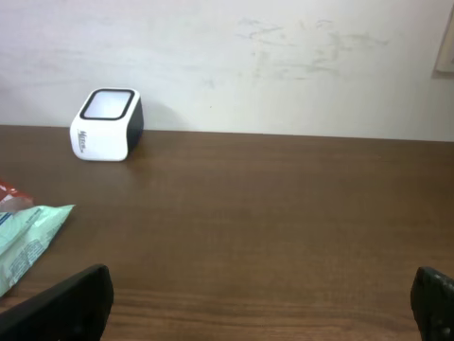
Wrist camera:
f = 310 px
**left or right to line up w/ the small pale green plastic packet at x=9, y=244?**
left

**Along the approach direction, how far is the small pale green plastic packet at x=9, y=244 past the fingertips, in metres? Number only.**
0.15

